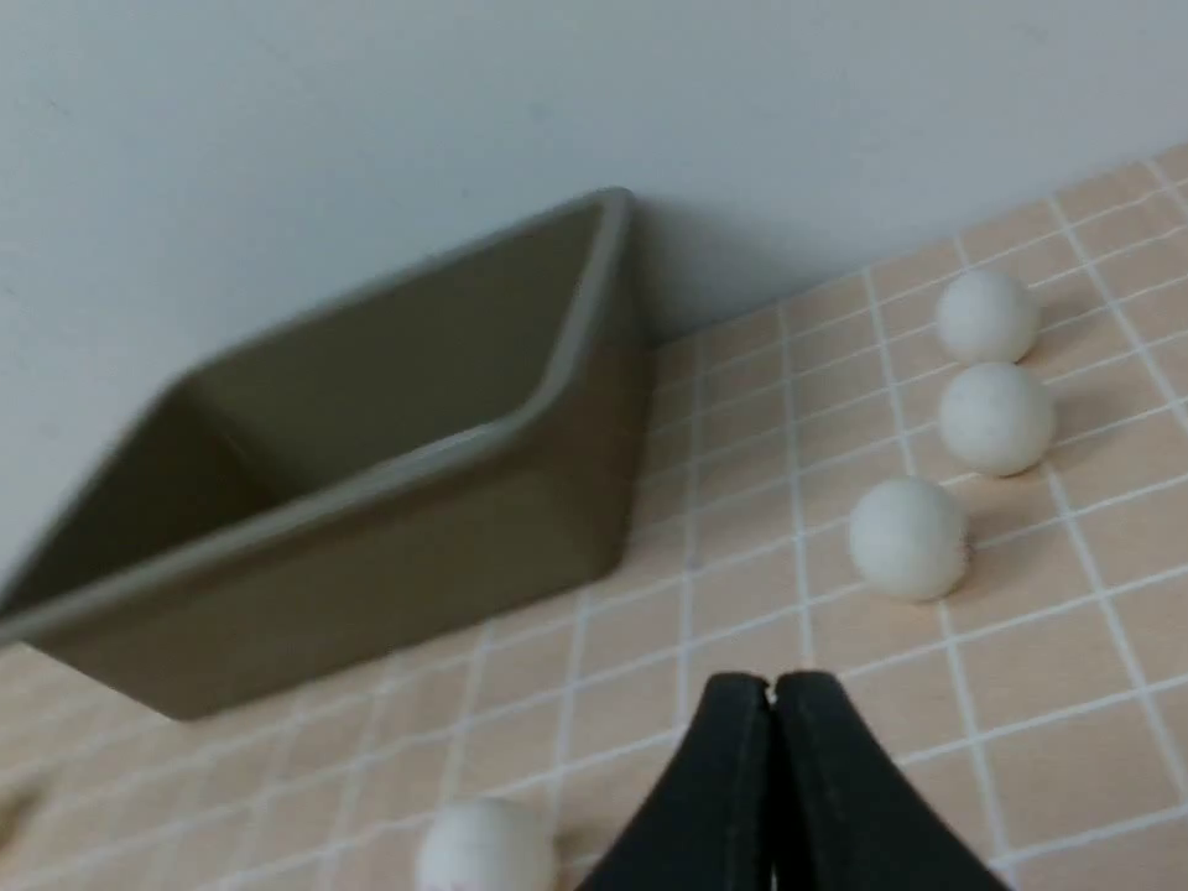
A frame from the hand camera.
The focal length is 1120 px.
The white ball located at (994, 412) measures 39 millimetres across.
The white ball located at (994, 412) is at a depth of 383 millimetres.
